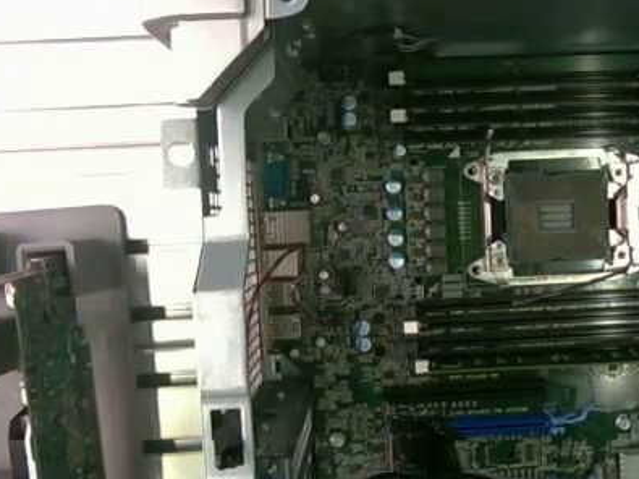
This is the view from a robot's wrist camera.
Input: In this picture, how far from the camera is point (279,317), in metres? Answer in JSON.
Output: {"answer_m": 0.344}
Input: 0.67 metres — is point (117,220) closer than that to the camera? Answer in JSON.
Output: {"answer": true}
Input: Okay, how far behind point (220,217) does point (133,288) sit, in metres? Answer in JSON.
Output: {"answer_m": 0.163}
